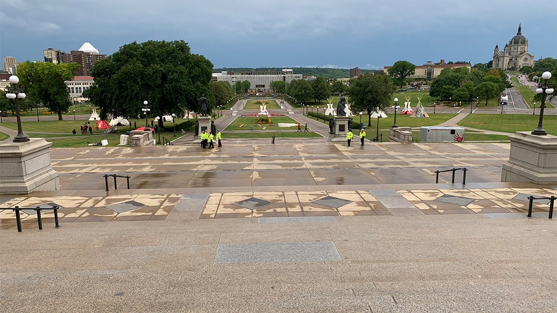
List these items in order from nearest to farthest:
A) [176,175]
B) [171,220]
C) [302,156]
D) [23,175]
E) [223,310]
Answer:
[223,310] < [171,220] < [23,175] < [176,175] < [302,156]

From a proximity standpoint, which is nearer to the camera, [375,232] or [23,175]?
[375,232]

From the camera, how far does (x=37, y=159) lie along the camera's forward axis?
44.0 feet

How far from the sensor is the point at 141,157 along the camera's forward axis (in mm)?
21453

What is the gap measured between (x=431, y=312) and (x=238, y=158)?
16613mm

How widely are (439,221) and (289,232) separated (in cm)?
391

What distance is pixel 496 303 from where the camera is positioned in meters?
5.31

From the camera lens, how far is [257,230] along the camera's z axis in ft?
29.1

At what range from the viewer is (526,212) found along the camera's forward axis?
10.4 m

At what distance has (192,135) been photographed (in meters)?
45.3

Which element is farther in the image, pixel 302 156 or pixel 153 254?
pixel 302 156

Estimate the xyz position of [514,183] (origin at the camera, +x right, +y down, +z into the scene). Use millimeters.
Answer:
(8727, 982, 13867)

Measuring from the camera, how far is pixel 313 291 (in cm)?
568

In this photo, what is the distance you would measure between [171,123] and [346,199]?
56.0m

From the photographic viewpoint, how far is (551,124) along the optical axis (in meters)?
54.8

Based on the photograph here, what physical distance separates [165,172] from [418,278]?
13.5 meters

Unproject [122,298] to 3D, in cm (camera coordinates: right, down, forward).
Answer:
(-229, 209, 550)

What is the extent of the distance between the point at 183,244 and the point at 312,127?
49411mm

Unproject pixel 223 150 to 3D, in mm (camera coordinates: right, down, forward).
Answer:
(-3551, -408, 24391)

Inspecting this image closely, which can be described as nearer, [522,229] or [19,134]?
[522,229]

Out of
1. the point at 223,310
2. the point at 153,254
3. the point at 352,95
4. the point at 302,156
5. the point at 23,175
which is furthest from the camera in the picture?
the point at 352,95

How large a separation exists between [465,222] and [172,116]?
4229 centimetres

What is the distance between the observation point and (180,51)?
164 ft
